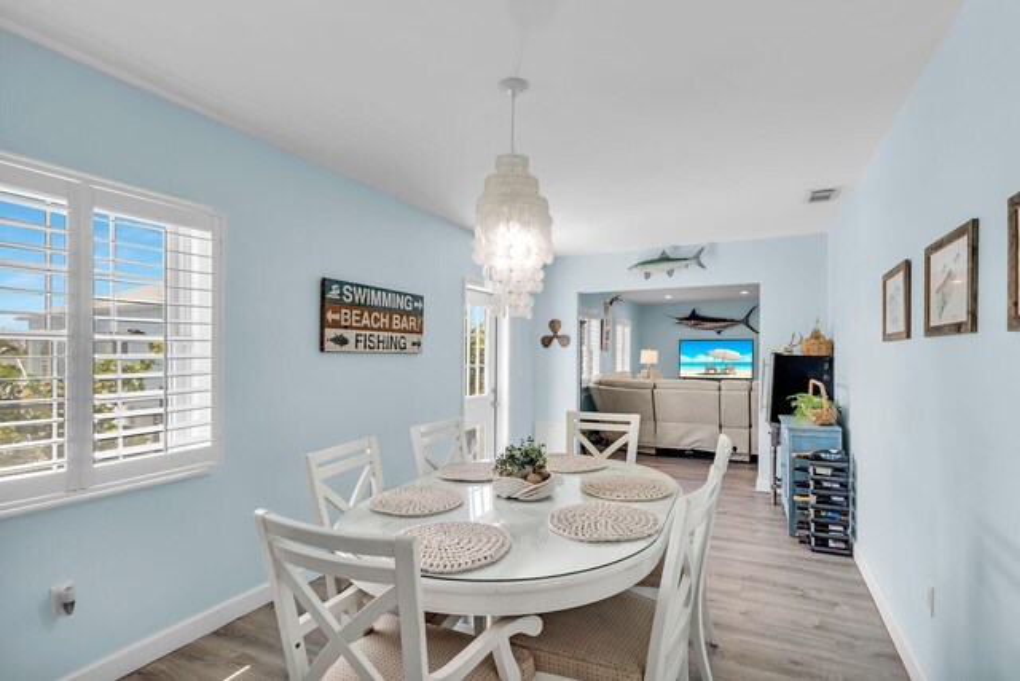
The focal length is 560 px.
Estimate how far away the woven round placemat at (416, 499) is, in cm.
212.7
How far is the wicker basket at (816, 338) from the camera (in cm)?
450.4
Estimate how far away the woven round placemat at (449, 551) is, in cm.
162.7
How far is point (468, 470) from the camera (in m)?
2.574
